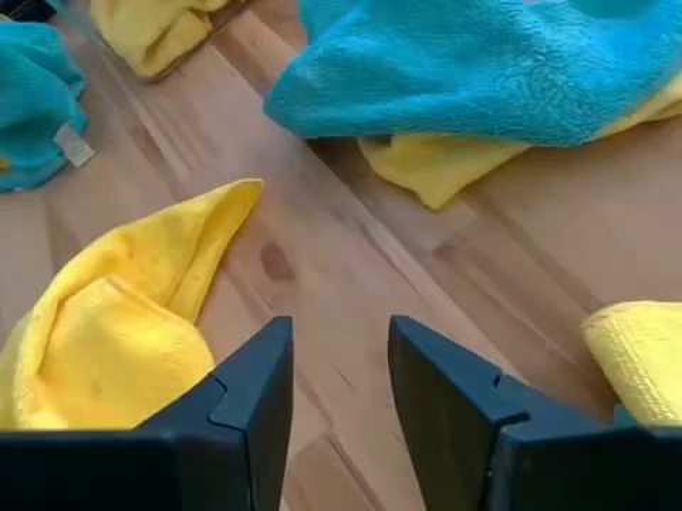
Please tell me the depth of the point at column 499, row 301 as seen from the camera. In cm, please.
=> about 24.6 centimetres
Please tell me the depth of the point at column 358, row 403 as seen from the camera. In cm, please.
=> about 24.3 centimetres
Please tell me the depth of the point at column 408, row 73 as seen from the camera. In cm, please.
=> about 25.9 centimetres
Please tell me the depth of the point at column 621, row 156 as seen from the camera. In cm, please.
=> about 25.8 centimetres
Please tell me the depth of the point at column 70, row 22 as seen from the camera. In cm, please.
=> about 47.4 centimetres
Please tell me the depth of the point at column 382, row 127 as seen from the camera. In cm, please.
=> about 25.6 centimetres
